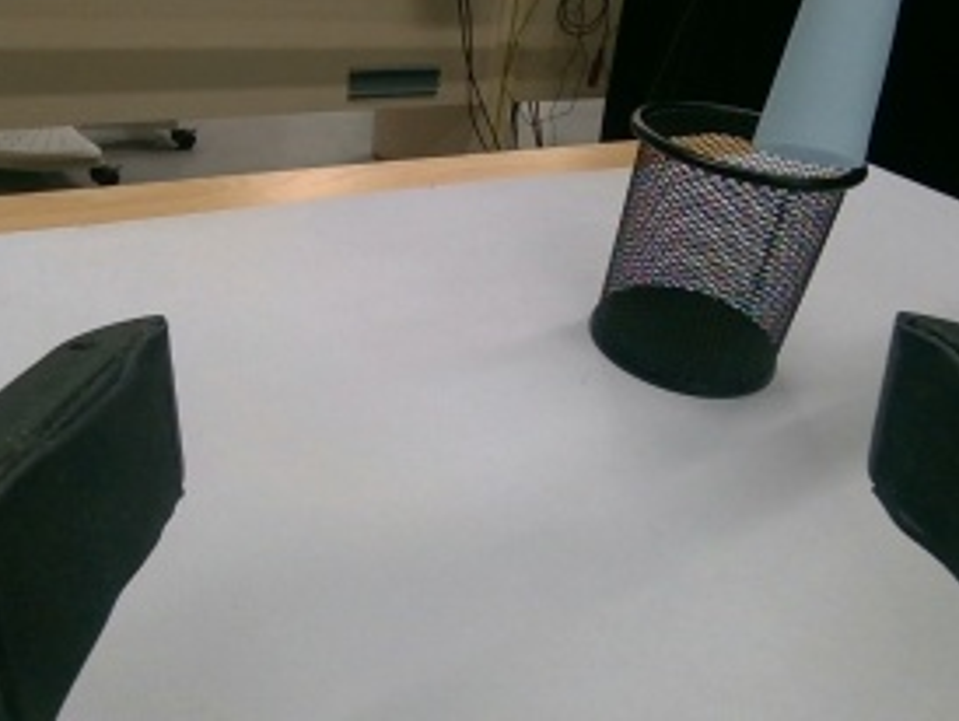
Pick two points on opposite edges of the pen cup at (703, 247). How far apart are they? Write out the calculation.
Physical size ≈ 7.4 cm
Edge pixels: (624, 211), (799, 292)
Size in pixels = √((799 - 624)² + (292 - 211)²) = 193 px
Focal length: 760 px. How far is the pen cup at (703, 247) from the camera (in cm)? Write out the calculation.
Distance = focal length · physical size / size in pixels = 760 · 7.4 / 193 = 29.1 cm
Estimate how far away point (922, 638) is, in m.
0.218
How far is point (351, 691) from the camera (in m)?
0.185
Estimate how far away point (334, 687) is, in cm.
18.5
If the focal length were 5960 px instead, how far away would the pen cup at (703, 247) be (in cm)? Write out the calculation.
Distance = focal length · physical size / size in pixels = 5960 · 7.4 / 193 = 228.5 cm
